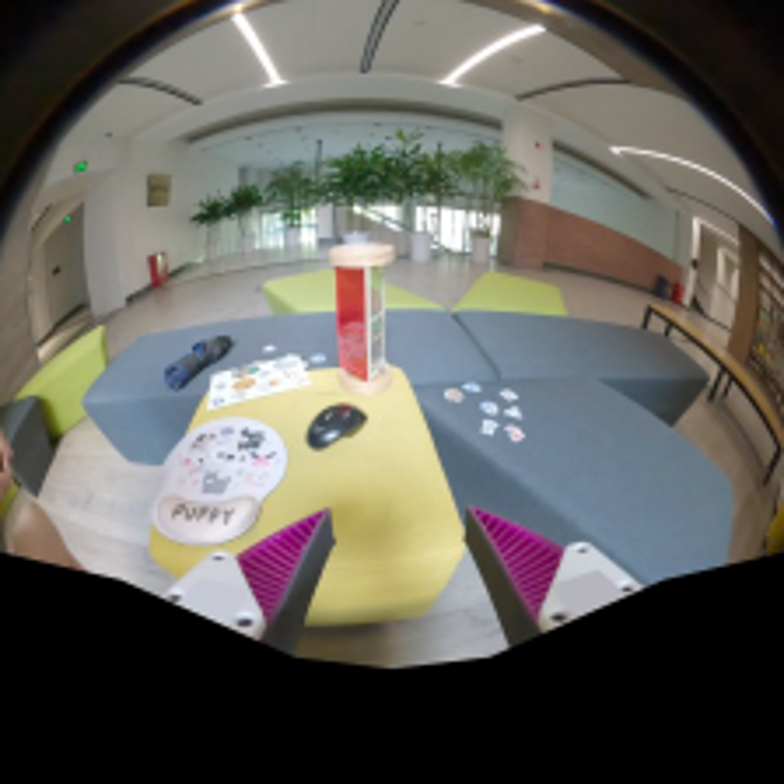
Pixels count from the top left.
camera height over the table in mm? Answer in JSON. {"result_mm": 319}
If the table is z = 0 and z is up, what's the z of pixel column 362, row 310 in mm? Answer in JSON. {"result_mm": 160}
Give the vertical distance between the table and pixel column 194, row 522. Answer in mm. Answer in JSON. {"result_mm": 18}
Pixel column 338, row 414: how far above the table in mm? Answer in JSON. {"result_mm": 31}
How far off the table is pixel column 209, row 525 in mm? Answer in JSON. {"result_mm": 19}
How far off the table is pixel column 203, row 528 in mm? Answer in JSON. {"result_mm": 17}
